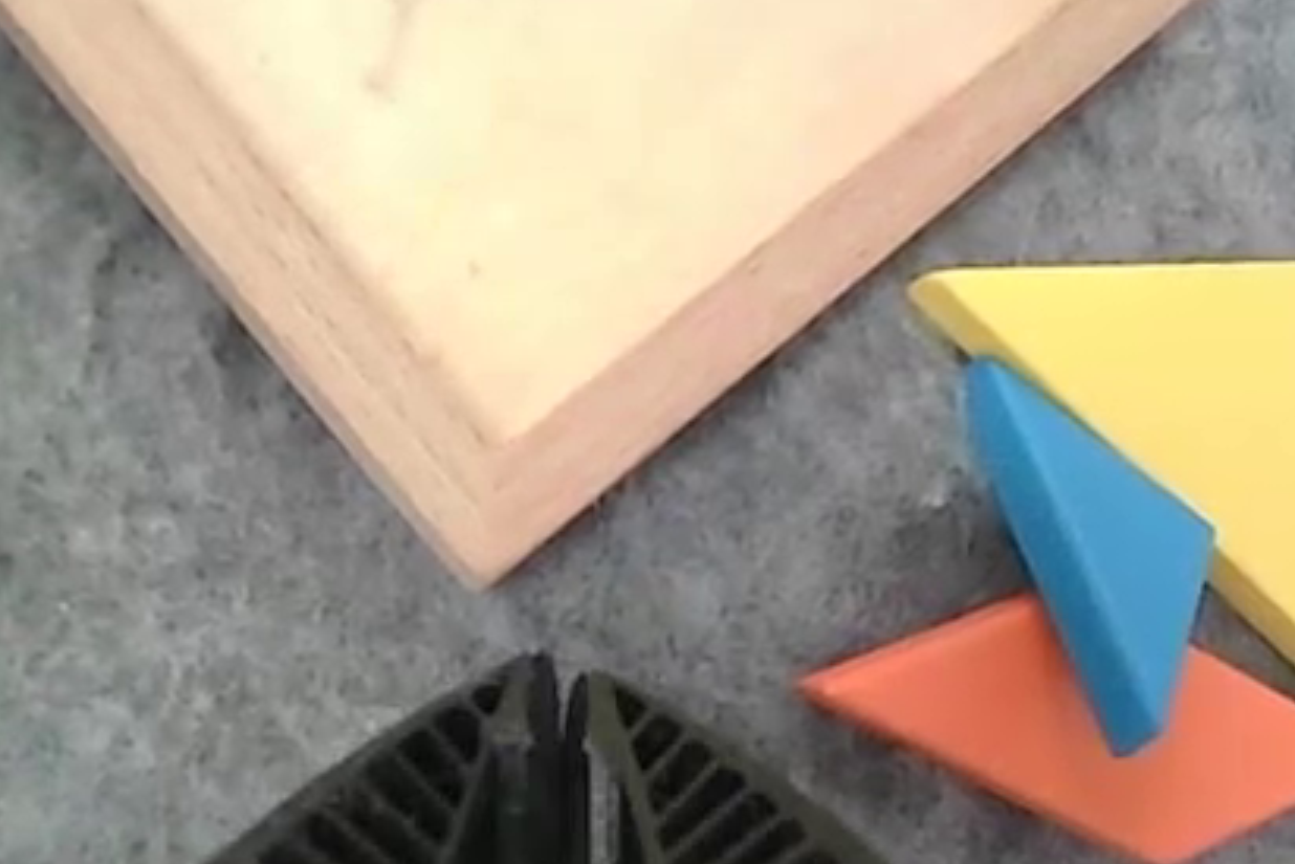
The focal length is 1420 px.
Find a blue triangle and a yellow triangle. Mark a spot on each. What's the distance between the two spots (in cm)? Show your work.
Blue triangle: at (1085, 551), depth ≈ 15.7 cm
Yellow triangle: at (1274, 450), depth ≈ 17.3 cm
Difference in the image plane ≈ 3.0 cm
Depth difference = 17.3 - 15.7 = 1.6 cm
Total distance = √(difference in the image plane² + depth difference²) = √(3.0² + 1.6²) = 3.4 cm
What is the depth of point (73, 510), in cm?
14.3
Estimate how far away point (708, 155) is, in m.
0.165
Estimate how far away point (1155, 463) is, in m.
0.168
